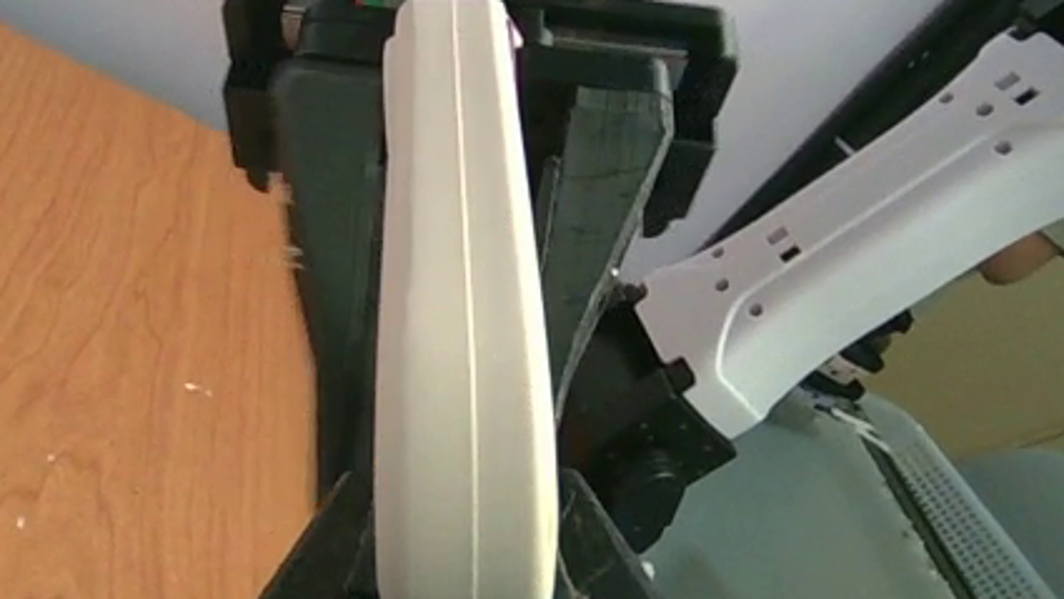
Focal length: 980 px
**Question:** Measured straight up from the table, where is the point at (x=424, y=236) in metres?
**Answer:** roughly 0.288 m

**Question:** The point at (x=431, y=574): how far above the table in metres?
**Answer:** roughly 0.276 m

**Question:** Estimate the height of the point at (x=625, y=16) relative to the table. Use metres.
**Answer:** roughly 0.285 m

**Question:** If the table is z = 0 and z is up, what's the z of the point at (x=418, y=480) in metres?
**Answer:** roughly 0.280 m

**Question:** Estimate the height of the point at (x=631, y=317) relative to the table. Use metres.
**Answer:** roughly 0.155 m

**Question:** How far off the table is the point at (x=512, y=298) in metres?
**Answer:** roughly 0.290 m

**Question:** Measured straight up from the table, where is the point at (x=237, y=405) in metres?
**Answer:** roughly 0.000 m

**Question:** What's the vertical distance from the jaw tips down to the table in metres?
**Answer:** roughly 0.257 m

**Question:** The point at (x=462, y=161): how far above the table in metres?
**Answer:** roughly 0.291 m

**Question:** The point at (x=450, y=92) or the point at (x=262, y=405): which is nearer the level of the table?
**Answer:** the point at (x=262, y=405)

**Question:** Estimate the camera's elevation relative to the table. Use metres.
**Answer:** roughly 0.318 m

